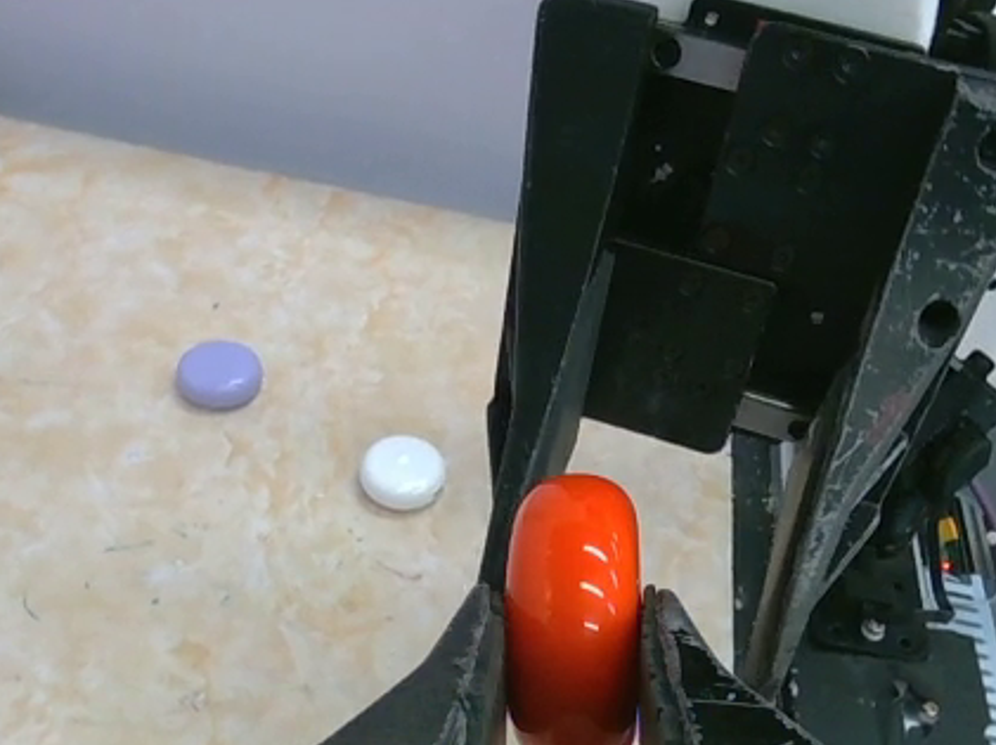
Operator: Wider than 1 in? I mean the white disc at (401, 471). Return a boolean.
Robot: true
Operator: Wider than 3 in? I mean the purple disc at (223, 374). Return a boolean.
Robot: false
